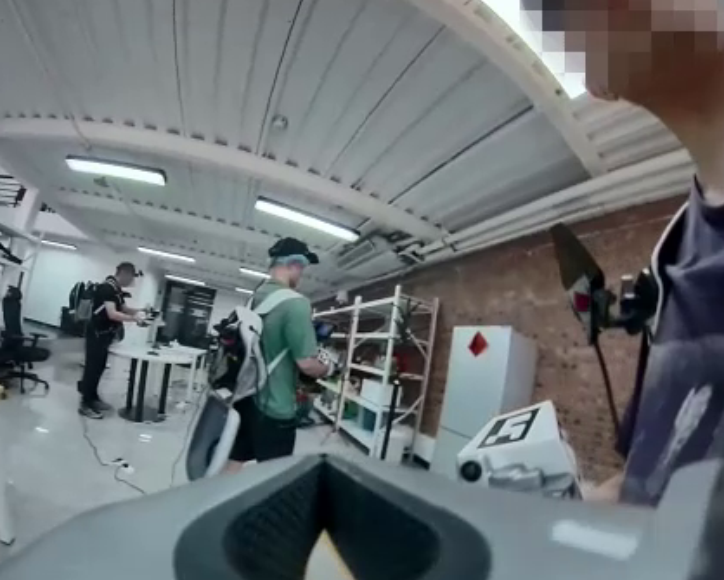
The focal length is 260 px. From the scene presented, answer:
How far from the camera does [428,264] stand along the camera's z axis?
349.5 centimetres

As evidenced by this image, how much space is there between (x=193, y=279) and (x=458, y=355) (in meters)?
4.560

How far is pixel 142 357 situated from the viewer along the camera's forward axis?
1.916 metres

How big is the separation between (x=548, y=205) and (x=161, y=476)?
347.1 cm

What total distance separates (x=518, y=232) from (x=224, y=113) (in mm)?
2680

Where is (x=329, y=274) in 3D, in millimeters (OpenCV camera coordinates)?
(-614, -311, 5069)

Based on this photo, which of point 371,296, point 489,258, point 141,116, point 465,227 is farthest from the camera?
point 371,296

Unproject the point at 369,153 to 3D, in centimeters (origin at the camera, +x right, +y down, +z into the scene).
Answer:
(9.2, -119.3, 220.1)

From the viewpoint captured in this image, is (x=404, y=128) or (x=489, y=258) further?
(x=489, y=258)

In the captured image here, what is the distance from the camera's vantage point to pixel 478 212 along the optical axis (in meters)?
2.784

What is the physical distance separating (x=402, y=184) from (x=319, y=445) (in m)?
2.998

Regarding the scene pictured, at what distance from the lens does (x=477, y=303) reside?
2.677m

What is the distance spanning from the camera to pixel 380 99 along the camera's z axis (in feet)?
5.439

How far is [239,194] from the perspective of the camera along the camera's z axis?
2.969 metres

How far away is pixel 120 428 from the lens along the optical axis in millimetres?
1571

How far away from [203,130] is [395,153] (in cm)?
169.4

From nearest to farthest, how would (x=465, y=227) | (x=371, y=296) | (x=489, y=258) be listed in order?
(x=489, y=258) < (x=465, y=227) < (x=371, y=296)

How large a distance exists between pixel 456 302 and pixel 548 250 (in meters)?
1.101

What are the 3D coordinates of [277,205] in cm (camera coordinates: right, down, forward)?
(-82.6, -88.1, 252.6)

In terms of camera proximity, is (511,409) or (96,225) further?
(96,225)

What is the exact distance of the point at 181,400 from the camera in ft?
9.321

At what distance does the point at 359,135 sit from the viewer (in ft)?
6.609
